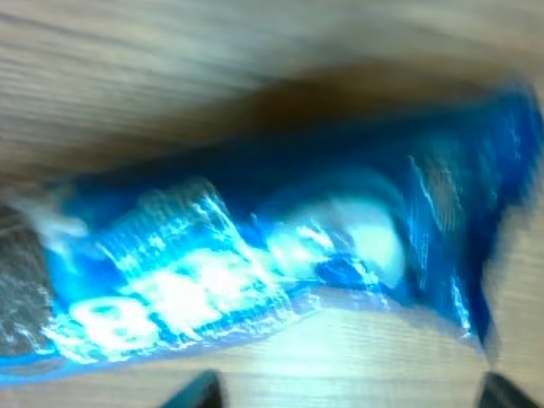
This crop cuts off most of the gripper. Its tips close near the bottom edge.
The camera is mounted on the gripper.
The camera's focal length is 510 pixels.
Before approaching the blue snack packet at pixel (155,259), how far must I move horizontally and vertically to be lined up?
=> left by 4.2 centimeters, up by 1.5 centimeters
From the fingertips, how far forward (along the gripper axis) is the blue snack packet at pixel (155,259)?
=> 2.5 centimeters
